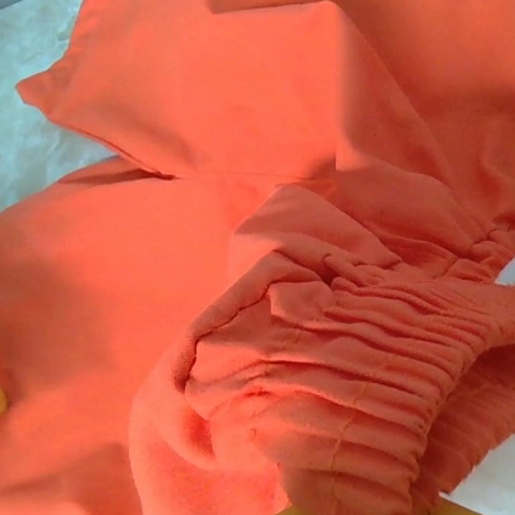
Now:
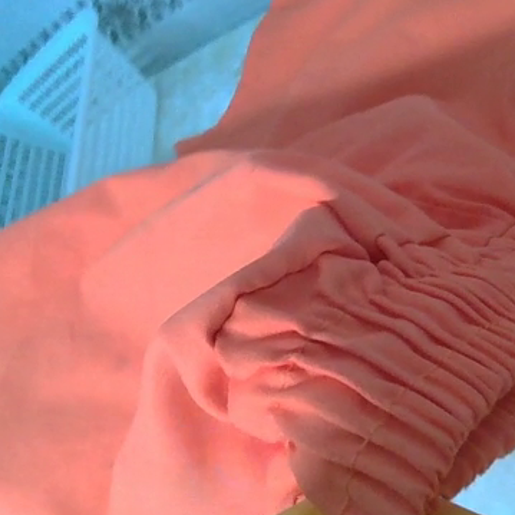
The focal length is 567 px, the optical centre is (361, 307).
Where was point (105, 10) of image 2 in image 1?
out of view
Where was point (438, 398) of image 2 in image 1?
moved
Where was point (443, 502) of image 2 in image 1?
on the gripper
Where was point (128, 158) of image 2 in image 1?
out of view
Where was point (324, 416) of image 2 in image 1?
moved
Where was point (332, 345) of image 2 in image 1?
moved
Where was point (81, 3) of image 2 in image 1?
out of view
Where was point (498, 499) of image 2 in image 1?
out of view
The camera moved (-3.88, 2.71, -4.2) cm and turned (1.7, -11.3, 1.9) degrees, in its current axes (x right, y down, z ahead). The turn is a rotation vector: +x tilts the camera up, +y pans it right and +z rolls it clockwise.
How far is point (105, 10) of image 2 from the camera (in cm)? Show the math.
In image 1: out of view, so can't triangulate
Depth: about 62.9 cm
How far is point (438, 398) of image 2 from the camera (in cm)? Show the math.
In image 1: it moved, so can't triangulate
Depth: about 8.4 cm
